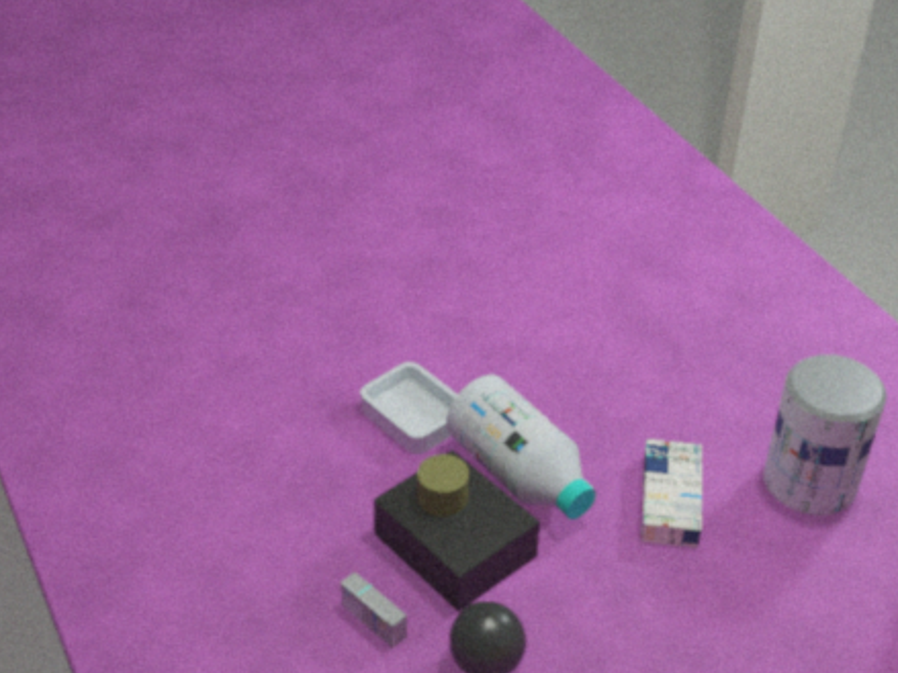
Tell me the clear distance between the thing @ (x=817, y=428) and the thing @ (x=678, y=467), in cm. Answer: 5.2 cm.
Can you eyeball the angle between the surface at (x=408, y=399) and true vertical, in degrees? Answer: 90 degrees.
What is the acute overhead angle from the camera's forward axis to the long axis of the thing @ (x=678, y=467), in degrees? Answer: 7 degrees.
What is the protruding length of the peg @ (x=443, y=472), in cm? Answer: 2.7 cm.
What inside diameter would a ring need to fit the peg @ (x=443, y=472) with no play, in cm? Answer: 3.8 cm.
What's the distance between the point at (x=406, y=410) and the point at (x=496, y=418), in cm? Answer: 11.2 cm.
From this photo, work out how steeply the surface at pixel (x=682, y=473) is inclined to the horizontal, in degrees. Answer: 0 degrees.
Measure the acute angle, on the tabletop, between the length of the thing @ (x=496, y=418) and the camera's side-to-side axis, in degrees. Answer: 53 degrees.
